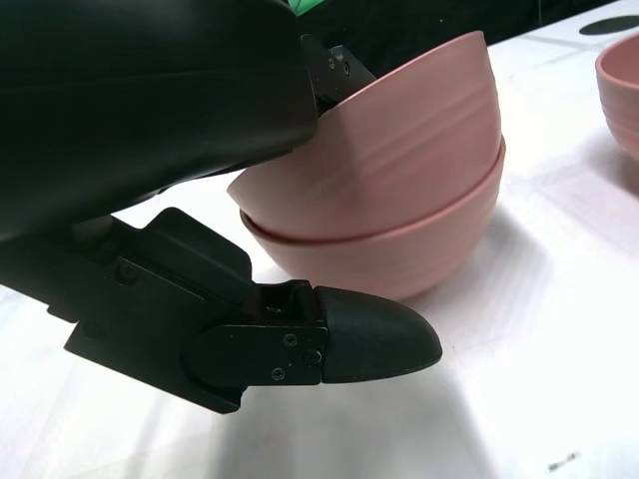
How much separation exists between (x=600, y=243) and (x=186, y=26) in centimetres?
19.4

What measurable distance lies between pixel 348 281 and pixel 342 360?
0.052 metres

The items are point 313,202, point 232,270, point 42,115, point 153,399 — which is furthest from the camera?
point 153,399

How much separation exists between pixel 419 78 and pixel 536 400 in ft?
0.365

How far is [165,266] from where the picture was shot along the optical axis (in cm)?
8.7

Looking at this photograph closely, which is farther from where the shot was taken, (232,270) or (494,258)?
(494,258)

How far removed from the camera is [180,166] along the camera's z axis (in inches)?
2.59

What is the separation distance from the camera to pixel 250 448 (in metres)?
0.146

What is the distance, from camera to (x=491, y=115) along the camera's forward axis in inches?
5.03

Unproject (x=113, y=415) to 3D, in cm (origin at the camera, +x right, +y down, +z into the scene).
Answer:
(-9.4, 7.9, 17.5)

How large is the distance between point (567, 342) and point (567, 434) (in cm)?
3.6

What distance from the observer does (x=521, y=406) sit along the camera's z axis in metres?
0.132

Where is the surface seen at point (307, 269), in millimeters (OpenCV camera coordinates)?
(-7, 11, 148)

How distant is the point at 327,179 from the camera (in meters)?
0.116

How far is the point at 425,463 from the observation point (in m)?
0.126

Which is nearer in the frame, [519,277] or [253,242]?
[519,277]

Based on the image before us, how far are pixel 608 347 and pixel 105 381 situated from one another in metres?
0.219

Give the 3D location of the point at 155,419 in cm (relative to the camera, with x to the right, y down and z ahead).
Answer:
(-7.3, 7.7, 16.8)

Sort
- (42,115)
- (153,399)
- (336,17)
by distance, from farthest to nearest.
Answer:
1. (336,17)
2. (153,399)
3. (42,115)

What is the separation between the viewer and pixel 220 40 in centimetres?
6.5

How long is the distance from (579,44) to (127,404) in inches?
19.60

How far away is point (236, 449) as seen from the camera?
147 mm
